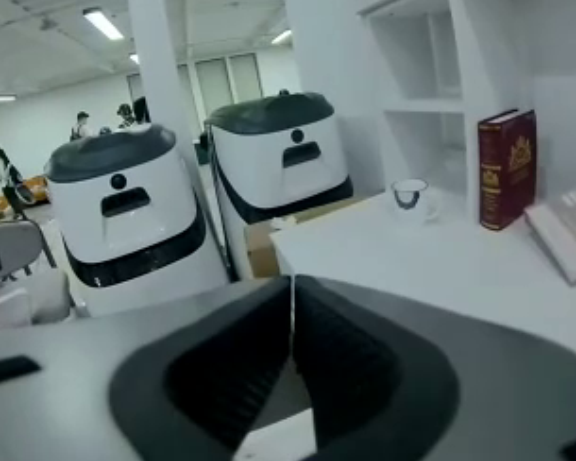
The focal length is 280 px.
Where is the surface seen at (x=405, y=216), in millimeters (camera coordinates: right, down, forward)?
(257, -22, 615)

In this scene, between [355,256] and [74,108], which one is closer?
[355,256]

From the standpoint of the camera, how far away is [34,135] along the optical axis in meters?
4.089

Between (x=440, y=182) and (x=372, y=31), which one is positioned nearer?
(x=372, y=31)

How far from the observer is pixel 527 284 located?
0.398 meters

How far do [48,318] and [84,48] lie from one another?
169.20 inches

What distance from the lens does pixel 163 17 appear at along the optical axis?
1.325m

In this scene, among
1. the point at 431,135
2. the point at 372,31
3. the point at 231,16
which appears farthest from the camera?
the point at 231,16

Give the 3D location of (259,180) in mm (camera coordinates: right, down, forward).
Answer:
(-110, -189, 1098)

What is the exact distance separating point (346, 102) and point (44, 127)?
5.625 metres

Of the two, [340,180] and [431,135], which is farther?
[340,180]

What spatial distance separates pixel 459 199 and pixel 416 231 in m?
0.188

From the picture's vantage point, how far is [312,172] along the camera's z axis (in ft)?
3.802

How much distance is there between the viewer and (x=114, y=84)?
4097mm

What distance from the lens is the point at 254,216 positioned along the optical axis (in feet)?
3.804

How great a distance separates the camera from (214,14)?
300.7cm

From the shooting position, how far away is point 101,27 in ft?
8.035

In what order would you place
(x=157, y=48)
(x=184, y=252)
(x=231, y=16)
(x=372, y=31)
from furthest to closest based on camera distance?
(x=231, y=16) > (x=157, y=48) > (x=184, y=252) > (x=372, y=31)

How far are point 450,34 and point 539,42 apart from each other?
25.5 centimetres

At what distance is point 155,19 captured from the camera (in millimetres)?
1319

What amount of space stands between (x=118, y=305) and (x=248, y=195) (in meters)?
0.661

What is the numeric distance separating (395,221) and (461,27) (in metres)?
0.450

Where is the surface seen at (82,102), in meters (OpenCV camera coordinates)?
(-3.754, -2.026, 4.122)
